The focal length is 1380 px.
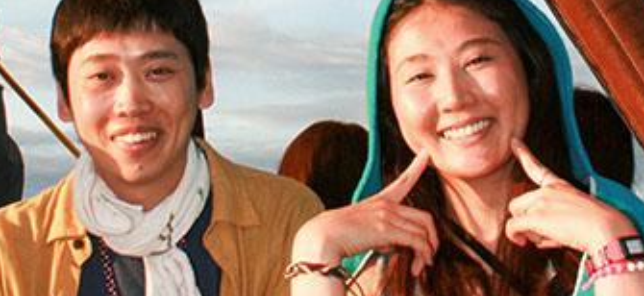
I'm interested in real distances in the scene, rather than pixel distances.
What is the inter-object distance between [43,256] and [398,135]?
0.56 meters

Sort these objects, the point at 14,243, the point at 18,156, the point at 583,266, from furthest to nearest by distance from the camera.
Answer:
the point at 18,156, the point at 14,243, the point at 583,266

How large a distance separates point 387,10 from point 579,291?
0.46 metres

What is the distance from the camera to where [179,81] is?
204 cm

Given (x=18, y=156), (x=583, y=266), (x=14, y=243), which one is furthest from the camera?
(x=18, y=156)

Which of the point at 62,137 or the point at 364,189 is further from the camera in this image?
the point at 62,137

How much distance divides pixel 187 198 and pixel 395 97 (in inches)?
16.3

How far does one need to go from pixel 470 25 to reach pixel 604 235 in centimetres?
36

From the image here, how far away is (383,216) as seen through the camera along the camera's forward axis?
5.56ft

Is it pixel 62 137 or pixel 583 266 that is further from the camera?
pixel 62 137

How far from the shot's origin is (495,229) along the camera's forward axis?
182 centimetres

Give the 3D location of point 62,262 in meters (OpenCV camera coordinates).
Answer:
(-0.38, 0.17, 2.03)

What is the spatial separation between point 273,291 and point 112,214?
26 centimetres

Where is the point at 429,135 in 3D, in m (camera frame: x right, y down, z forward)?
(0.14, -0.02, 1.77)

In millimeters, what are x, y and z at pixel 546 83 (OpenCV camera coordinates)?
(299, -86, 1831)

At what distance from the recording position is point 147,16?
206cm

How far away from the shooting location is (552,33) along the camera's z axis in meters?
1.83

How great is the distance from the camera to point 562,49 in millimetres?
1831

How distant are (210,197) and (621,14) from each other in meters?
0.69

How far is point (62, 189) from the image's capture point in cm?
211

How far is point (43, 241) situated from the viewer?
6.71 ft

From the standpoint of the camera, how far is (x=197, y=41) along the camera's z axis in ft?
6.95
